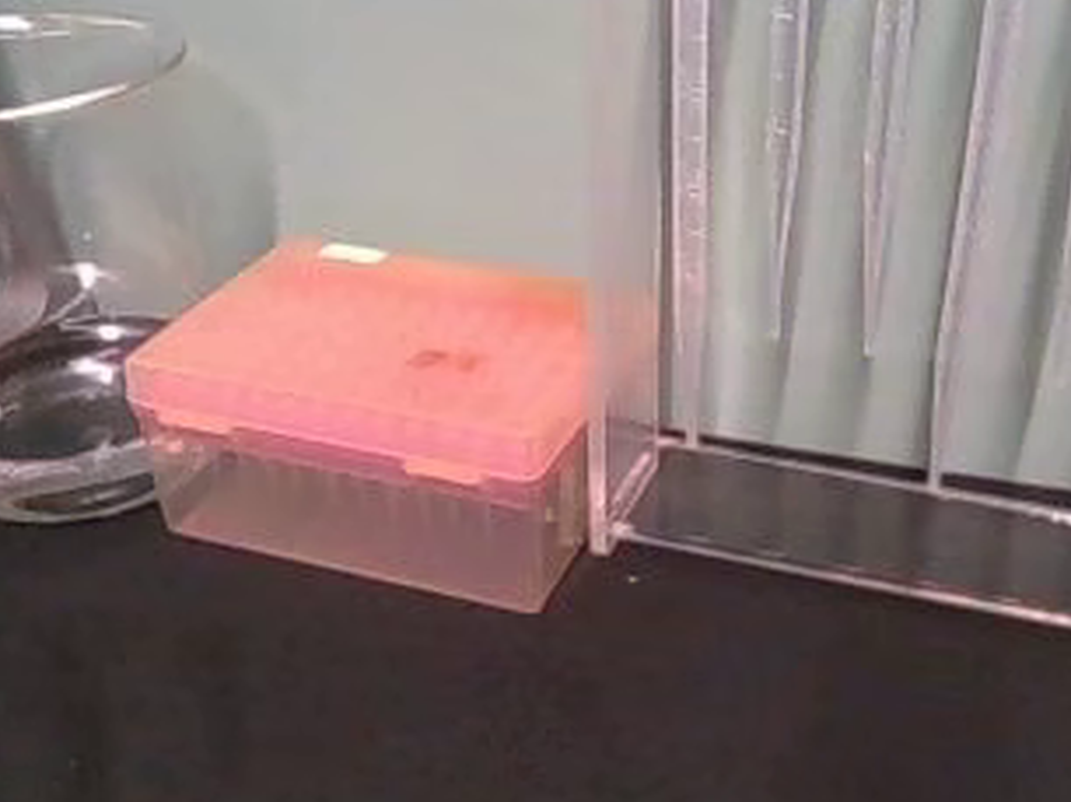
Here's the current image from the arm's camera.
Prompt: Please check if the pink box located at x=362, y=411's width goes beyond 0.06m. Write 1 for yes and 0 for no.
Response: 1

